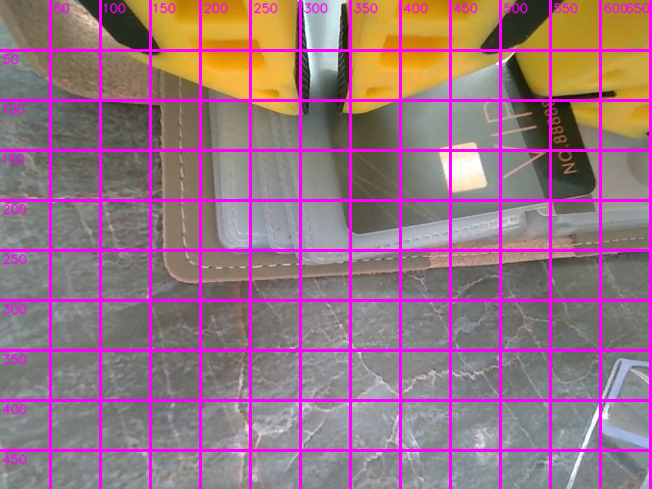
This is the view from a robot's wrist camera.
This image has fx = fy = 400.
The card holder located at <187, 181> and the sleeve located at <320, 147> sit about 2.9 centimeters from each other.
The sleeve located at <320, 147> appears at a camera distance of 8.5 centimeters.
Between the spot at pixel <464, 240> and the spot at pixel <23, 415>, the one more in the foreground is the spot at pixel <23, 415>.
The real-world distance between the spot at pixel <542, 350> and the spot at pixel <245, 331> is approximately 7.4 centimeters.
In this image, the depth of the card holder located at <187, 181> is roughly 8.4 centimeters.
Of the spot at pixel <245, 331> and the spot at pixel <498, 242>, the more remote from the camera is the spot at pixel <498, 242>.
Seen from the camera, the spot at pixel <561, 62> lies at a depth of 8.1 centimeters.
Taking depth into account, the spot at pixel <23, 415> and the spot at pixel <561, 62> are 12.1 centimeters apart.
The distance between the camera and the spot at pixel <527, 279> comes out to 10.4 centimeters.
